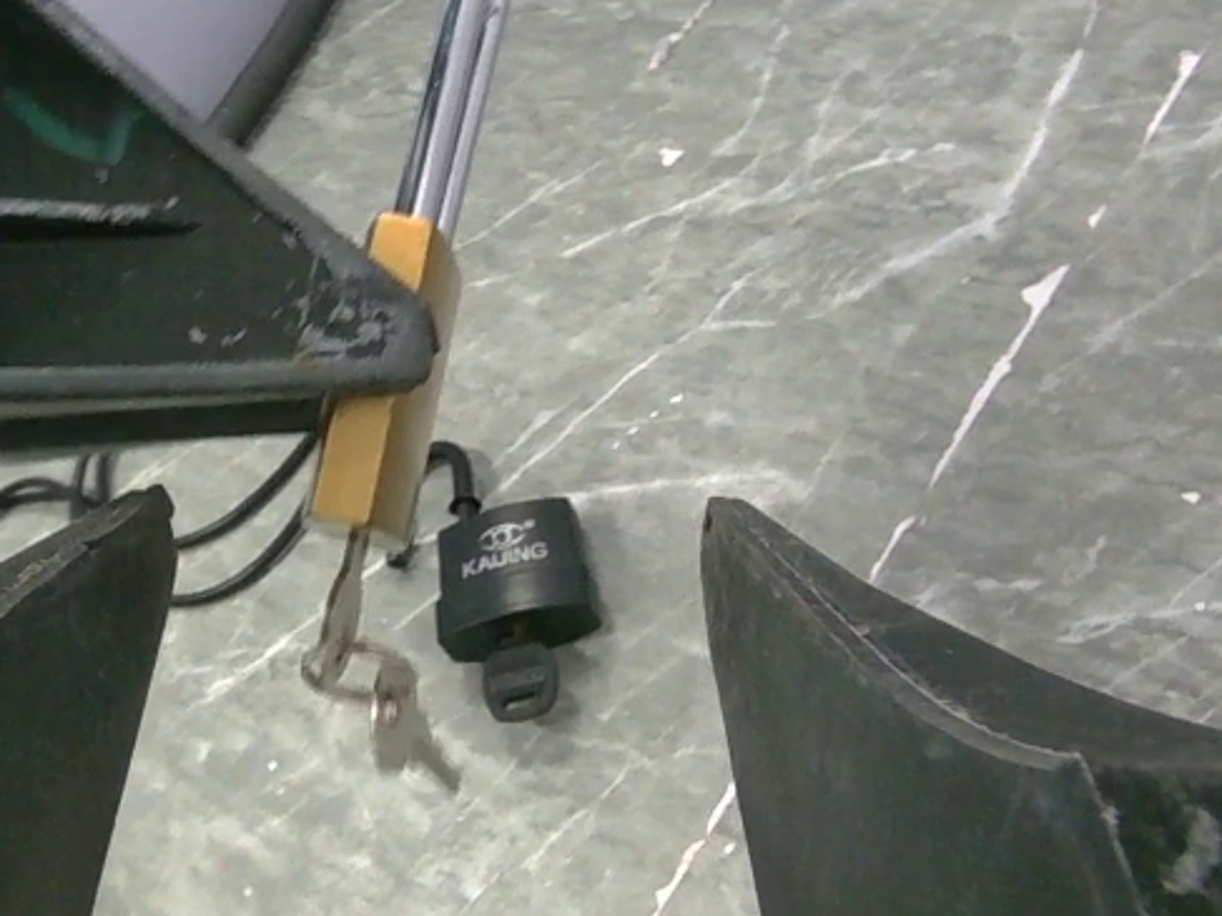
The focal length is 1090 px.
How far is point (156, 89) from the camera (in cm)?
14.2
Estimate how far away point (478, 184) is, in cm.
55.1
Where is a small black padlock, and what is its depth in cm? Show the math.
Pixel: (518, 583)
Endpoints: (493, 507), (539, 715)
Apparent size = sqrt((539 - 493)^2 + (715 - 507)^2) = 213 px
True size ≈ 7.7 cm
Distance from the camera = focal length * true size / apparent size = 1090 * 7.7 / 213 = 39.4 cm
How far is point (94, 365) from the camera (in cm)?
13.8
